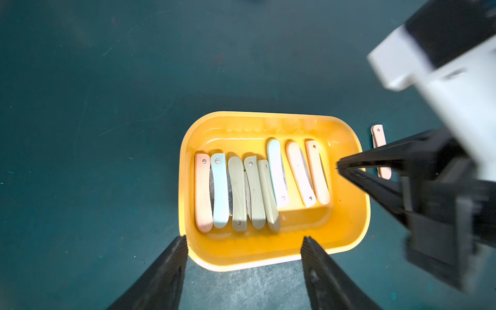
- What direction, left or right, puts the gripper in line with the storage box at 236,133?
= left
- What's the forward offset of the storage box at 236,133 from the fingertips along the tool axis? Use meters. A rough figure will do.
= 0.18
